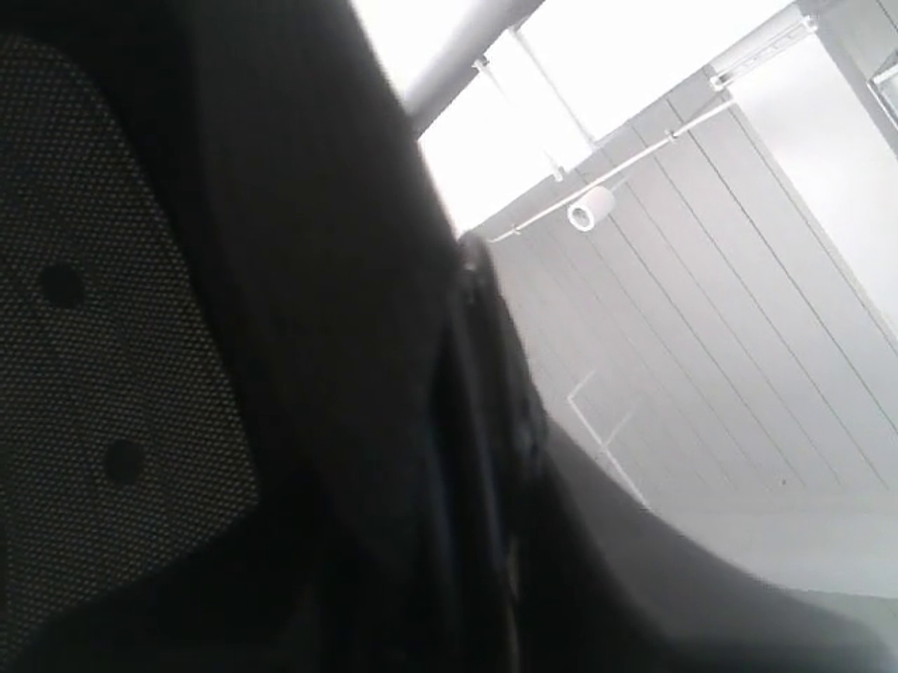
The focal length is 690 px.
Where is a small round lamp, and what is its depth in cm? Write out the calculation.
Position in the image: (590, 211)
Opposite edges: (573, 223), (611, 192)
Size in the image = sqrt((611 - 573)**2 + (223 - 192)**2) = 49 px
True size ~ 17.4 cm
Depth = focal length * true size / size in the image = 690 * 17.4 / 49 = 245.0 cm
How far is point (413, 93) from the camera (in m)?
3.202
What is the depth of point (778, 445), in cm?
382.4
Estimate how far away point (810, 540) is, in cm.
373.9
